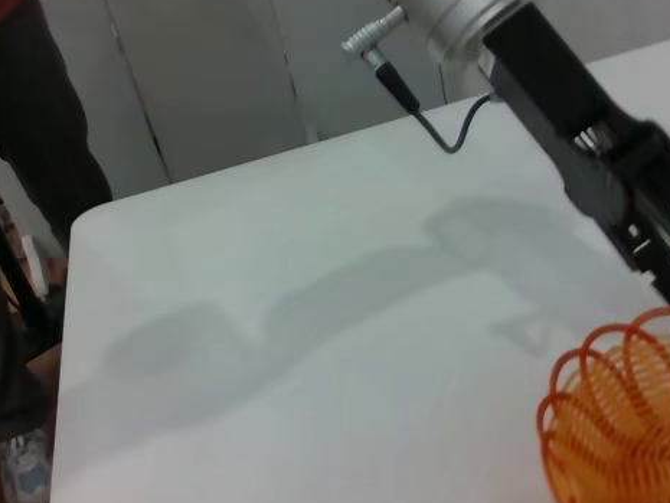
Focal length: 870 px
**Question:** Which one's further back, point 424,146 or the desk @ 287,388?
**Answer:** Point 424,146.

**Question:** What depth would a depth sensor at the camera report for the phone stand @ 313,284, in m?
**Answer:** Not in frame.

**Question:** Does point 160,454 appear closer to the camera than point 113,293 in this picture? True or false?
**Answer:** True.

